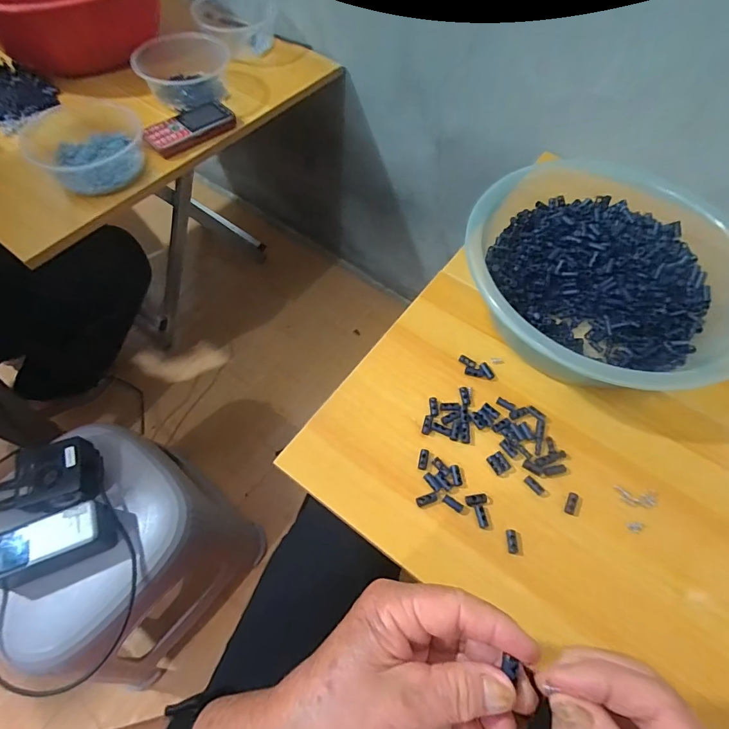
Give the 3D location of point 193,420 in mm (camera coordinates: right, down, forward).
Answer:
(-371, 122, 920)

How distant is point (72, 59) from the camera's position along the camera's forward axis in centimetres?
65.4

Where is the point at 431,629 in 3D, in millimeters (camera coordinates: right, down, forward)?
(33, 132, 211)

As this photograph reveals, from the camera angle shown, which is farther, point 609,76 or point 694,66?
point 609,76

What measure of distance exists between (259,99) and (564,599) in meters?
0.744

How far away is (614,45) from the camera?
496mm

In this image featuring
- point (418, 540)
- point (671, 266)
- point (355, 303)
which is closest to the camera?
point (418, 540)

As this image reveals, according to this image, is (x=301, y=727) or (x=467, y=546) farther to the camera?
(x=467, y=546)

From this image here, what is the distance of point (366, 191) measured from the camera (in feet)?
2.910

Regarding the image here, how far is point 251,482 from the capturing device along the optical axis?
90.8 cm

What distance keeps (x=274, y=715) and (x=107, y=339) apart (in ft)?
2.127

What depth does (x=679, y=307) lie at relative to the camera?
1.413 ft

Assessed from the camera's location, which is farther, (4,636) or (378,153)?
(378,153)

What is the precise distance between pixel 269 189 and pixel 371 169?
391 millimetres

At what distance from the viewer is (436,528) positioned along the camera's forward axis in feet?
1.180

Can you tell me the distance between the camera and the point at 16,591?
482 mm

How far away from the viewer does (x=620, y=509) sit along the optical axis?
1.212 feet

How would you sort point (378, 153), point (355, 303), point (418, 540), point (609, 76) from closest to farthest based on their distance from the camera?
point (418, 540)
point (609, 76)
point (378, 153)
point (355, 303)

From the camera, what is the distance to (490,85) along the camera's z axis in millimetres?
599

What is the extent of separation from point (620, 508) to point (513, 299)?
21.5cm

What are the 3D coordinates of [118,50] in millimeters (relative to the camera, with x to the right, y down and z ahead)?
(-406, -519, 702)

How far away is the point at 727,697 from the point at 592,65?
0.643 m

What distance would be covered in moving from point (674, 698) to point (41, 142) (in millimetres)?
851
